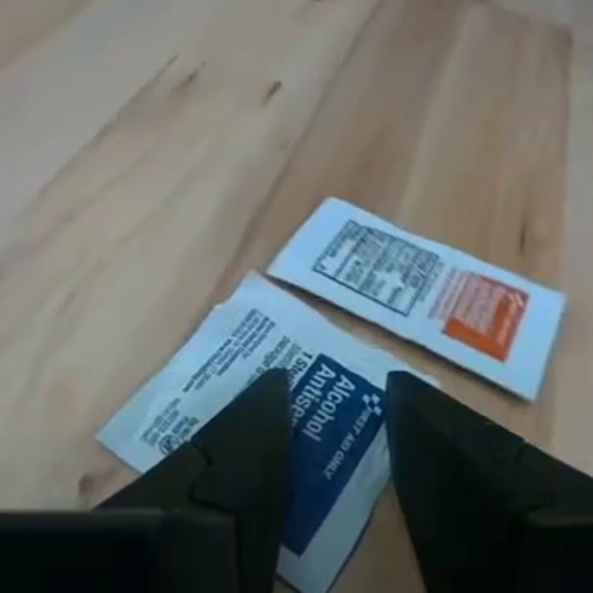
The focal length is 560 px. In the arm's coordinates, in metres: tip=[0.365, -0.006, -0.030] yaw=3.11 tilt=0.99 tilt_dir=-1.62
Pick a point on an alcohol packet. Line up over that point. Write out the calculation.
Alcohol packet: pixel (325, 441)
Spot straight below the gripper: (339, 404)
Error right in the picture ≈ -0.003 m
Error up in the picture ≈ -0.007 m
Picture right, in the arm's axes = (cos(yaw), sin(yaw)) = (cos(3.11), sin(3.11)) = (-1.000, 0.032)
Picture up, in the arm's axes = (-sin(yaw), cos(yaw)) = (-0.032, -1.000)
Move = error right × picture right + error up × picture up = -0.003 × (-1.000, 0.032) + (-0.007) × (-0.032, -1.000) = (0.003, 0.007) m
New position = tip + move = (0.365, -0.006) + (0.003, 0.007) = (0.368, 0.001) m
Length of the move = √(0.003² + 0.007²) = 0.008 m
Already lined up (within 0.02 m)? 0.008 < 0.02, so yes
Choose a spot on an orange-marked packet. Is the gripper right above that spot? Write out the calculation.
Orange-marked packet: pixel (417, 297)
Spot straight below the gripper: (339, 404)
Error right in the picture ≈ 0.019 m
Error up in the picture ≈ 0.027 m
Picture right, in the arm's axes = (cos(yaw), sin(yaw)) = (cos(3.11), sin(3.11)) = (-1.000, 0.032)
Picture up, in the arm's axes = (-sin(yaw), cos(yaw)) = (-0.032, -1.000)
Move = error right × picture right + error up × picture up = 0.019 × (-1.000, 0.032) + 0.027 × (-0.032, -1.000) = (-0.020, -0.026) m
New position = tip + move = (0.365, -0.006) + (-0.020, -0.026) = (0.345, -0.032) m
Length of the move = √((-0.020)² + (-0.026)²) = 0.033 m
Lined up (within 0.02 m)? 0.033 ≥ 0.02, so no
